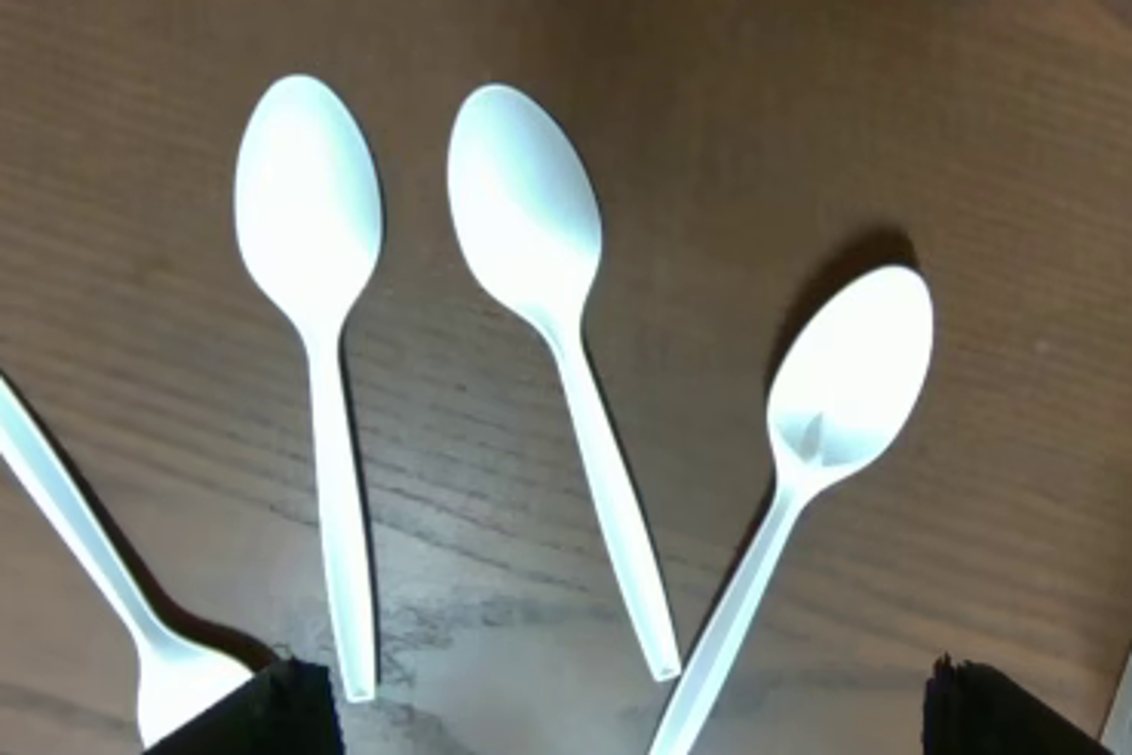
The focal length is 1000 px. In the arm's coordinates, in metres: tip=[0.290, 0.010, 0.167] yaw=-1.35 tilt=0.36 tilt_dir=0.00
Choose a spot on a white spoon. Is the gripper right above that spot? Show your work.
White spoon: pixel (311, 194)
Spot straight below the gripper: (562, 421)
Gap right in the picture ~ -0.065 m
Gap up in the picture ~ 0.061 m
Picture right, in the arm's axes = (cos(yaw), sin(yaw)) = (cos(-1.35), sin(-1.35)) = (0.219, -0.976)
Picture up, in the arm's axes = (-sin(yaw), cos(yaw)) = (0.976, 0.219)
Move = gap right * picture right + gap up * picture up = -0.065 * (0.219, -0.976) + 0.061 * (0.976, 0.219) = (0.045, 0.077) m
Target = tip + move = (0.290, 0.010) + (0.045, 0.077) = (0.335, 0.087) m
Distance to move = sqrt(0.045**2 + 0.077**2) = 0.089 m
Lined up (within 0.02 m)? 0.089 >= 0.02, so no
